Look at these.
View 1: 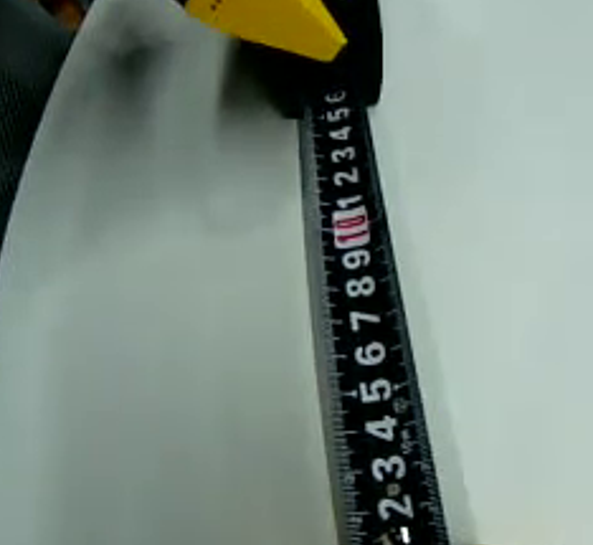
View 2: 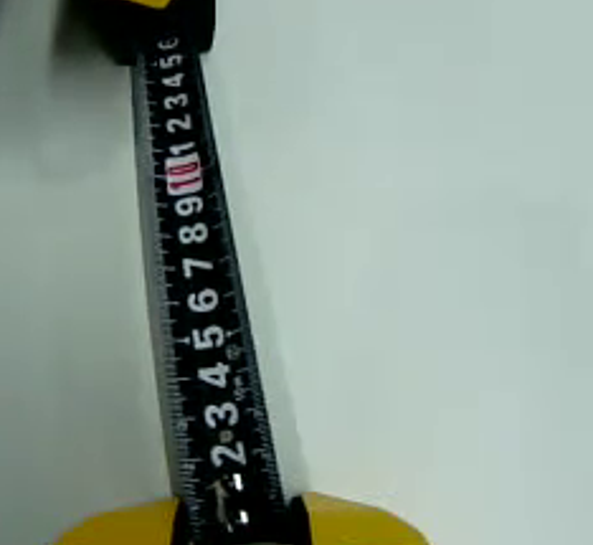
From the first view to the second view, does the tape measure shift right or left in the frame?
left
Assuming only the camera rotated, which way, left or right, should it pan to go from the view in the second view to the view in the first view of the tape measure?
left
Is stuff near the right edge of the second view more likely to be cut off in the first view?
yes
